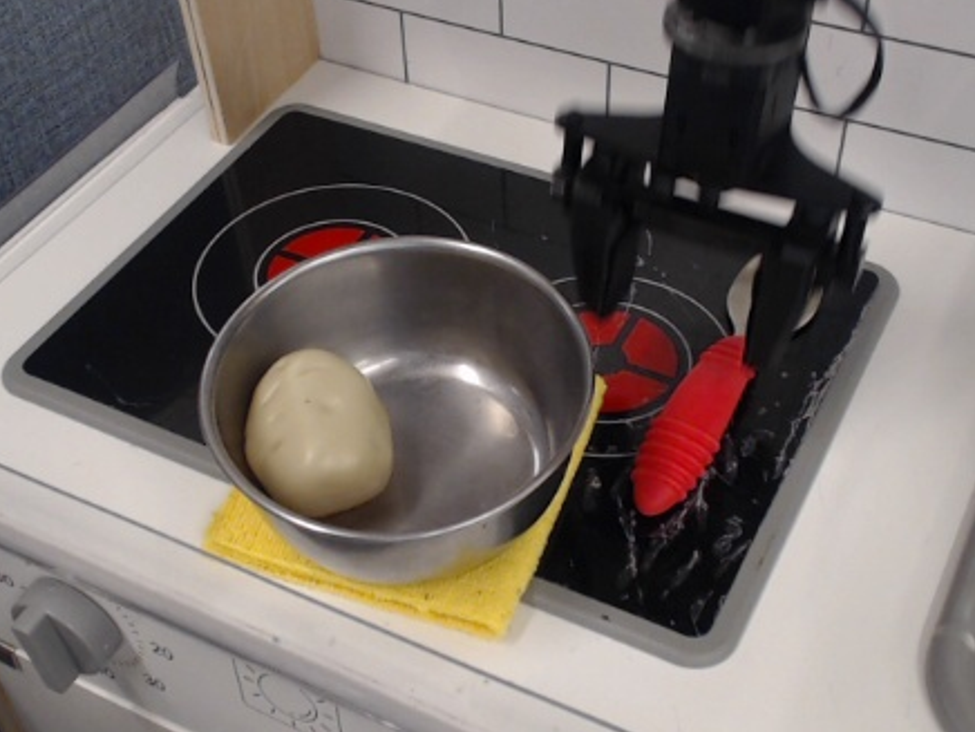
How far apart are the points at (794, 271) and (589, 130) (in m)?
0.08
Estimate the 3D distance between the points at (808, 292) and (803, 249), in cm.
1.3
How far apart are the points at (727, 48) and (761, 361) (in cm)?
10.8
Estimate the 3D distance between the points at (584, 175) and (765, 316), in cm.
7.2
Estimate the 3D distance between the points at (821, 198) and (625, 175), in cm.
6.7
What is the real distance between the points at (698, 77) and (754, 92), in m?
0.02
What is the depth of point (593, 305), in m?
0.45
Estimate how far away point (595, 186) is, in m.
0.42
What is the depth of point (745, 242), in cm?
41.9
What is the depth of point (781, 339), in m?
0.42
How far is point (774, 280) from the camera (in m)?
0.41
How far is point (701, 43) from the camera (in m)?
0.37
